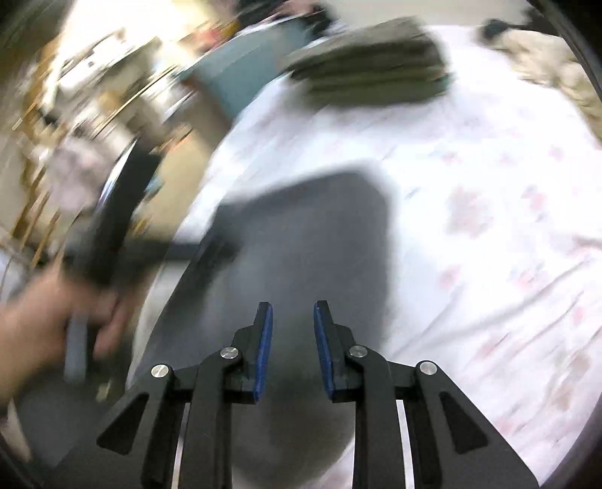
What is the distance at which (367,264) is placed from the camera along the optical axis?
22.1cm

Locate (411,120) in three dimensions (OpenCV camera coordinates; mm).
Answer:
(196, -214, 302)

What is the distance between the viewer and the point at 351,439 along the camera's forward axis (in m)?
0.141

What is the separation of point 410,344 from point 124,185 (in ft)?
0.829

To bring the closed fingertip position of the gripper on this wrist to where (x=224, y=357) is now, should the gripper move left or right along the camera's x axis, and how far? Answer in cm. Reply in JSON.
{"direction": "left", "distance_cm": 2.6}

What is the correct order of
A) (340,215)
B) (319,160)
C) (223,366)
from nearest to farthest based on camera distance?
(223,366), (340,215), (319,160)

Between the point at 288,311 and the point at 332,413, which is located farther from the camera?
the point at 288,311

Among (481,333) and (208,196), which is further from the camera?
(208,196)

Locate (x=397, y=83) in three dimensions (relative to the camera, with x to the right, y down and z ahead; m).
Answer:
(0.178, -0.283, 0.286)

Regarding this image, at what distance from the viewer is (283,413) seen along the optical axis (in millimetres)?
168

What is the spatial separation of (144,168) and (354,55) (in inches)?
14.08

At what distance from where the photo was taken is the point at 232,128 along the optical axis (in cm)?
47.7

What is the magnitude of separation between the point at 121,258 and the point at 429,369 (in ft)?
0.611

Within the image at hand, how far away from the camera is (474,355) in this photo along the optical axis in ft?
0.443

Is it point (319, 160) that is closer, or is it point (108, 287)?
point (108, 287)

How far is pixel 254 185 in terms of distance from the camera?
356 millimetres

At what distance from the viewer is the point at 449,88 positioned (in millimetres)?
290

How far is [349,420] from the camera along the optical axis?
14.9 cm

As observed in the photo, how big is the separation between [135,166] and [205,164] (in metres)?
1.619

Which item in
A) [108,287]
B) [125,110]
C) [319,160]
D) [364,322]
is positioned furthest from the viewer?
[125,110]

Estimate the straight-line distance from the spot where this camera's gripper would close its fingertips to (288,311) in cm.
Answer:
9.3

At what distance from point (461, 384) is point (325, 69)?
464 millimetres

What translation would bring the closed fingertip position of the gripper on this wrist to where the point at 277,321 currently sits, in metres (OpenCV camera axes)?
(-0.015, 0.032, 0.088)

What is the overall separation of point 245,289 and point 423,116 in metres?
0.382

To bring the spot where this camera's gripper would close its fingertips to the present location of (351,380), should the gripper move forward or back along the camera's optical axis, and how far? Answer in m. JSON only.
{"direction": "back", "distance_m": 0.059}

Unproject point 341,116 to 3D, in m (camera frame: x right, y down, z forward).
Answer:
(0.091, -0.250, 0.373)

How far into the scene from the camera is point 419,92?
0.942ft
